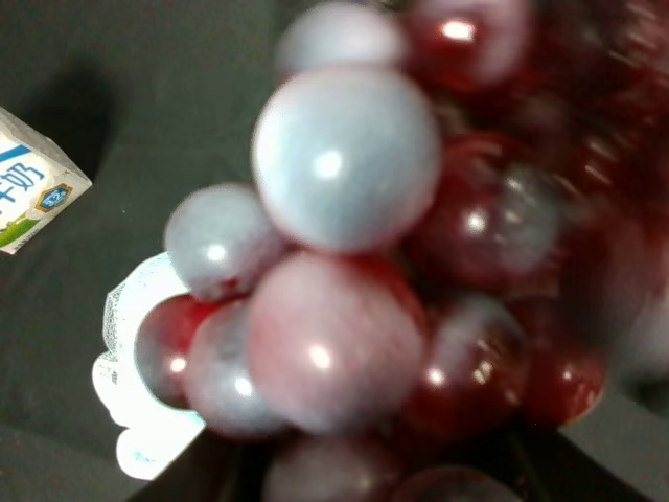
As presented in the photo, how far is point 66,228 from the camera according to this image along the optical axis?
37.4 cm

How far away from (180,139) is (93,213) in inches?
2.63

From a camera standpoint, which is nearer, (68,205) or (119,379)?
(119,379)

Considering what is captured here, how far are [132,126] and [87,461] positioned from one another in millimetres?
194

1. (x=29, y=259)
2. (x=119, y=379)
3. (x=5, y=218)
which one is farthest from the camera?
(x=29, y=259)

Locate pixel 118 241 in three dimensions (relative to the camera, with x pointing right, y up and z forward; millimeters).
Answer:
(-129, 8, 371)

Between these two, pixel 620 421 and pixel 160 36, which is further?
pixel 160 36

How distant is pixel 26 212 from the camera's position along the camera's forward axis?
0.35 meters

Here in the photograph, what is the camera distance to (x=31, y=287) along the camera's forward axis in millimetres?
372

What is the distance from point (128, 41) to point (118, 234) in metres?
0.12

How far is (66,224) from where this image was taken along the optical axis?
375mm

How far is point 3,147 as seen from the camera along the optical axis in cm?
29.5

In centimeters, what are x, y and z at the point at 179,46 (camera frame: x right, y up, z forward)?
(-9.8, 12.7, 38.8)

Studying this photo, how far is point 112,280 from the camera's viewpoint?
1.210 feet

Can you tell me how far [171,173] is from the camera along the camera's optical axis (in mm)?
375

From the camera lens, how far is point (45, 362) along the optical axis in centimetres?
36.6

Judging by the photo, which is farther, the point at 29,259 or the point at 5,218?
the point at 29,259

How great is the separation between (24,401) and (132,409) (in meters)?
0.12

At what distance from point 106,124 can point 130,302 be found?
0.466 feet

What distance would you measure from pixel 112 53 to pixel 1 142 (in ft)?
0.40

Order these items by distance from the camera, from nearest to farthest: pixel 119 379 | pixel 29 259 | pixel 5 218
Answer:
pixel 119 379
pixel 5 218
pixel 29 259

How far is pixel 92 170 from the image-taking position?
0.38 meters

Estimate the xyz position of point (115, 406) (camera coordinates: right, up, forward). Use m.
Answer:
(-0.102, -0.069, 0.290)
